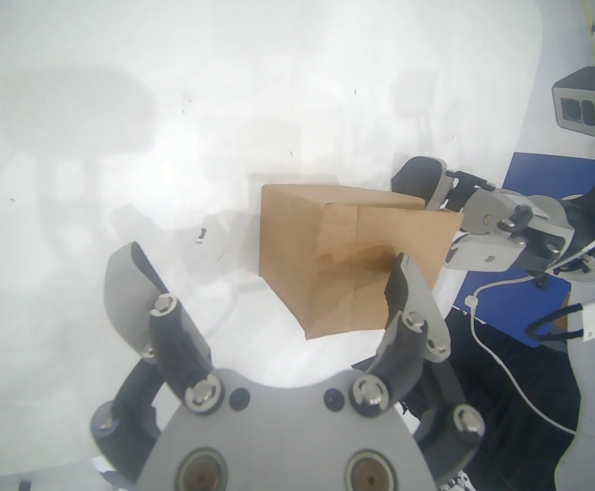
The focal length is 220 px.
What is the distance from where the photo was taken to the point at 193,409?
0.054 metres

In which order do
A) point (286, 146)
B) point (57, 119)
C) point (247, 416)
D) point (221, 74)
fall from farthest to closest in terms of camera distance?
point (286, 146), point (221, 74), point (57, 119), point (247, 416)

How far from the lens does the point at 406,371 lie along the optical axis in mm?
65

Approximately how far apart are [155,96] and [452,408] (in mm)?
195

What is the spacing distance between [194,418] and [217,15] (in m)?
0.192

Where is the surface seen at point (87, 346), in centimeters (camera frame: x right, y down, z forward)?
(-14.2, 7.1, 14.7)

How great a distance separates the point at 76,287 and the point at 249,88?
0.170m

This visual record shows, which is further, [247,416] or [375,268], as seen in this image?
[375,268]

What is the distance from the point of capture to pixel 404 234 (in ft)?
0.423

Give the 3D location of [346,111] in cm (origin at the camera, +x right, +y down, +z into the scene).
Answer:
(4.8, -11.3, 18.4)

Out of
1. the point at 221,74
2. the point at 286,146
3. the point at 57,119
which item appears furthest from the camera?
the point at 286,146

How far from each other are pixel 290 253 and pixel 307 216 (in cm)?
3.0

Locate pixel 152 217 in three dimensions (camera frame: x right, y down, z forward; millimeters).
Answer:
(-89, -18, 142)

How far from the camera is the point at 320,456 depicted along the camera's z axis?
48mm

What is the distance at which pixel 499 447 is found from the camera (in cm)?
44.1

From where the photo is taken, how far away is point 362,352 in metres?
0.341

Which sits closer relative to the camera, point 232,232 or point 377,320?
point 377,320

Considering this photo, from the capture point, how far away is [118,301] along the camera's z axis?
0.075 metres

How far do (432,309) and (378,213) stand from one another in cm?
5.4

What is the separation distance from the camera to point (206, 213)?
0.520ft

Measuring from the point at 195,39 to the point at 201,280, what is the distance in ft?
0.512

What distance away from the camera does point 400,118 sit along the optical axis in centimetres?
21.6

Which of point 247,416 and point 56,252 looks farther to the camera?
point 56,252
